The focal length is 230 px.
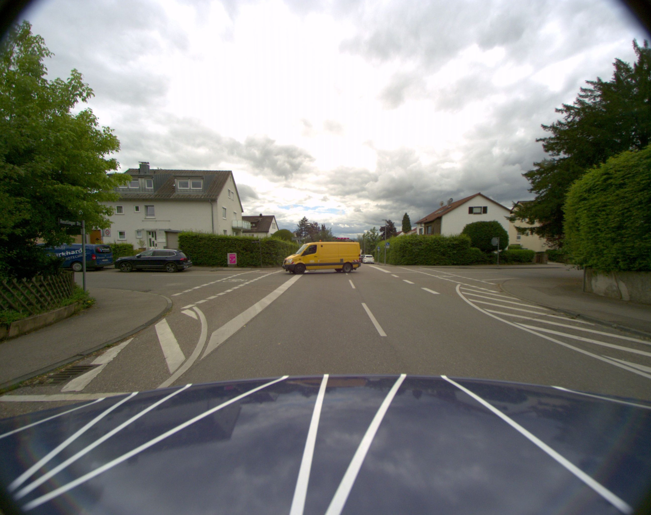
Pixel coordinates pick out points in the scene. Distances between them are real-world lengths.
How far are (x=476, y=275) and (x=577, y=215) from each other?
10.7 metres

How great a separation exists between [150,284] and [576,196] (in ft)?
67.7

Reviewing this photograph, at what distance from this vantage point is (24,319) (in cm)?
480

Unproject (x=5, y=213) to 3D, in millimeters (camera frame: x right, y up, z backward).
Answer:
(-7007, 1003, -4985)

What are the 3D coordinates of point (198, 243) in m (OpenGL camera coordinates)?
(-11.30, 1.42, -20.18)

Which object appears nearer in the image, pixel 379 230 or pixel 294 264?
pixel 294 264

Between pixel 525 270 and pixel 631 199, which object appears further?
pixel 525 270

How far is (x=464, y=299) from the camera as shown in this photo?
897 cm

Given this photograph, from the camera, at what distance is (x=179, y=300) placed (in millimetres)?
9136

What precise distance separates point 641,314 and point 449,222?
29720mm

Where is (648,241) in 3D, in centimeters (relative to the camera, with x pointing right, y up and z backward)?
(886, 51, -629)

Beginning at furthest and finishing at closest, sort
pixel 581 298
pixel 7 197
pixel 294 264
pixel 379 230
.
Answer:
pixel 379 230 → pixel 294 264 → pixel 581 298 → pixel 7 197

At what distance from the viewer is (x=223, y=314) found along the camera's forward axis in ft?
22.7

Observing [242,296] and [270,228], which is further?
[270,228]

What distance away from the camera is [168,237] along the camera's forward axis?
872 inches

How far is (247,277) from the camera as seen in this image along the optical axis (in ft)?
49.1

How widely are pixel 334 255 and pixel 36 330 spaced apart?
14.1 m

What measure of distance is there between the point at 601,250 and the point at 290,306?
10648 mm

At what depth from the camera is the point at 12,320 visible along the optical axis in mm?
4687

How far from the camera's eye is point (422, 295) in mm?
9699

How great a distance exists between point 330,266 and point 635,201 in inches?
506

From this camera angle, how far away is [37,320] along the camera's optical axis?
5047mm

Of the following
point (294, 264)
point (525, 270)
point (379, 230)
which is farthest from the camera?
point (379, 230)
